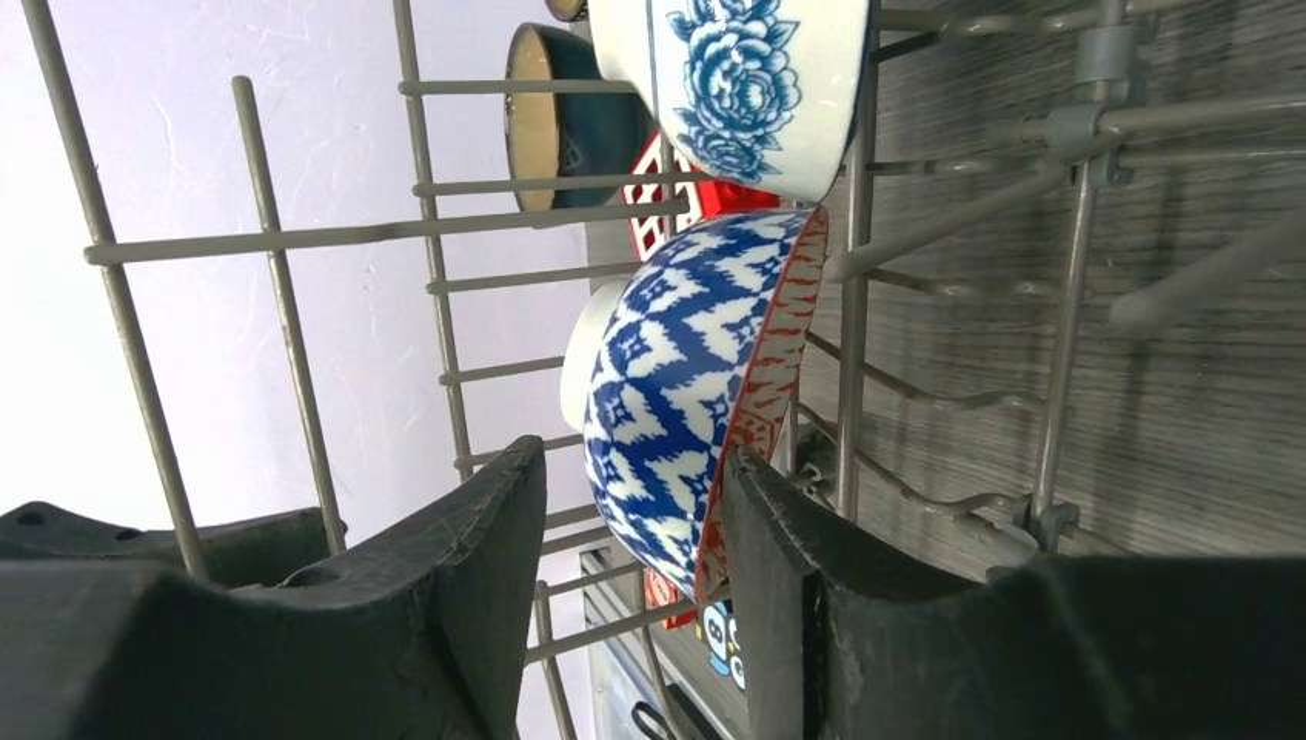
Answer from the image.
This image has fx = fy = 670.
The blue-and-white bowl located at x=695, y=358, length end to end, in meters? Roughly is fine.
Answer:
0.09 m
